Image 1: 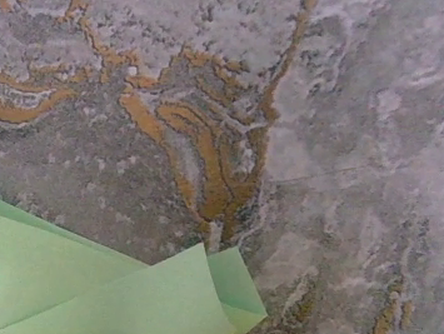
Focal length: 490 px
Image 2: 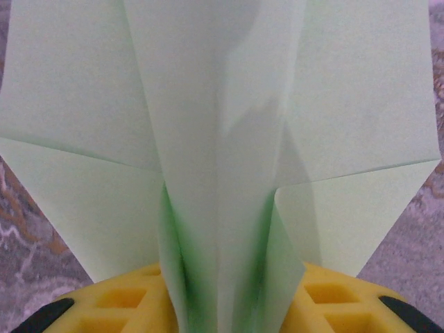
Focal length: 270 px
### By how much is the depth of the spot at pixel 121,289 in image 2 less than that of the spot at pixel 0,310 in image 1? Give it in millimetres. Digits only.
22

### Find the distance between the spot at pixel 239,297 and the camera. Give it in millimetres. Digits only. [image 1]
89

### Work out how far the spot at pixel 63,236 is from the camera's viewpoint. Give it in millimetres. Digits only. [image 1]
90

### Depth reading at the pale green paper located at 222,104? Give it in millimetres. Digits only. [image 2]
78

